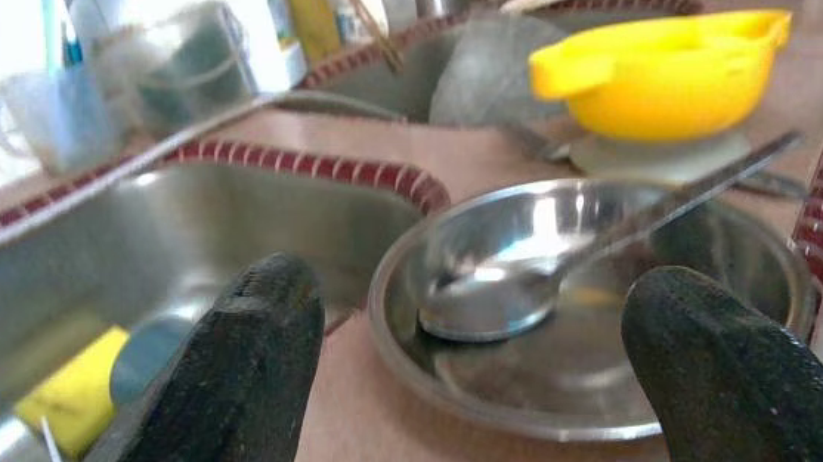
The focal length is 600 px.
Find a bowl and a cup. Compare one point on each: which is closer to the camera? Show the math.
Bowl: pixel (678, 78), depth: about 27.7 cm
Cup: pixel (64, 127), depth: about 47.3 cm
Comparison: 27.7 < 47.3
Closer: bowl
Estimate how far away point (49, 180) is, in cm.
48.9
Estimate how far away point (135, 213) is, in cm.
49.4
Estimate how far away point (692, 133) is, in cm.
29.5
